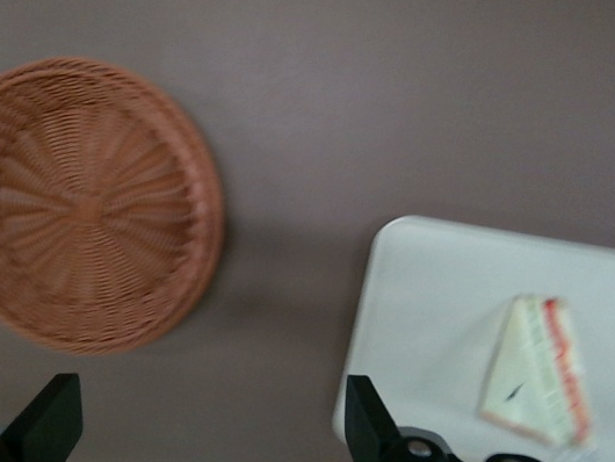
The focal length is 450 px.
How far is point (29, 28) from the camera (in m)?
0.47
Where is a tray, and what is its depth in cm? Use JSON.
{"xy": [433, 301], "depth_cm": 47.9}
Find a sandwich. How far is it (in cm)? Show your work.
Position in the image: (540, 372)
Edges: (529, 436), (565, 307)
Apparent span = √((565 - 529)² + (436 - 307)²) = 134 px
Physical span ≈ 14.3 cm
Depth = focal length · physical span / apparent span = 450 · 14.3 / 134 = 48.0 cm
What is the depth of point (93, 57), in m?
0.47
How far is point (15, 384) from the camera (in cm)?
54.1
